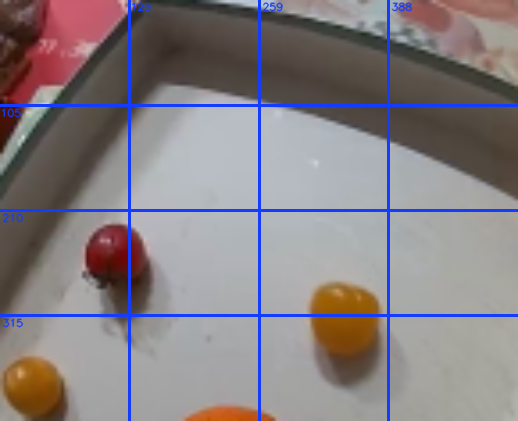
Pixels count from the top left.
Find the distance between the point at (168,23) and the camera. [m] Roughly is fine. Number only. 0.21
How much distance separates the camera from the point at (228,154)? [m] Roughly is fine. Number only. 0.19
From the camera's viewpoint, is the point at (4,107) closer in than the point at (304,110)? Nope.
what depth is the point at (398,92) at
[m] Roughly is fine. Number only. 0.18
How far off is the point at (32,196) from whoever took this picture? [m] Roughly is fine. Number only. 0.19
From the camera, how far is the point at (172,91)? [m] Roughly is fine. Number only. 0.22
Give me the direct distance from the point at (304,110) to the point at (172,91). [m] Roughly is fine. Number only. 0.06
